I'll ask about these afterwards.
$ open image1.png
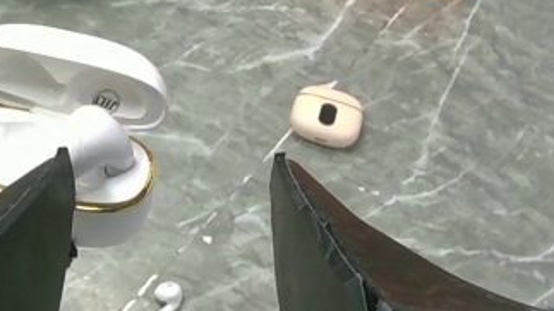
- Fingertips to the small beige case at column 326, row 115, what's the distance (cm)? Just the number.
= 37.2
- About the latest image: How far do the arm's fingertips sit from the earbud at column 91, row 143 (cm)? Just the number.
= 2.0
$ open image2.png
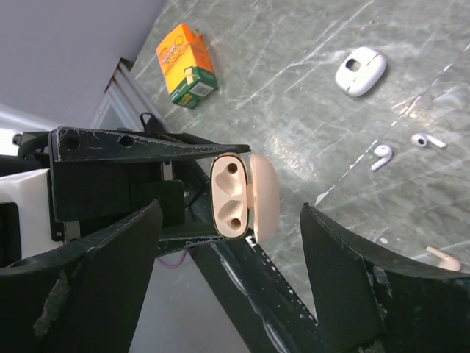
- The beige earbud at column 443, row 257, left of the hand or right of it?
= right
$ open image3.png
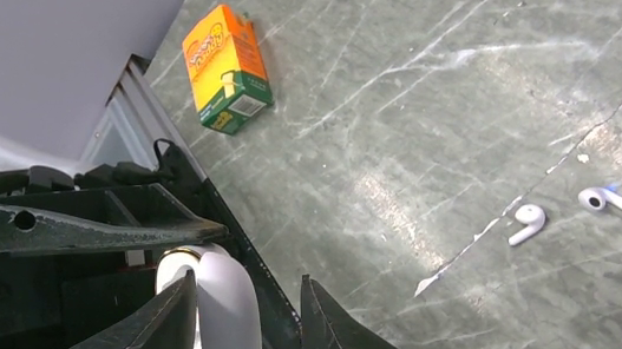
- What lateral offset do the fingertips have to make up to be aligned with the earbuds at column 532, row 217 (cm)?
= right 18.6
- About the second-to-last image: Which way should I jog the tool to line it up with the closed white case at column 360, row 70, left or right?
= right
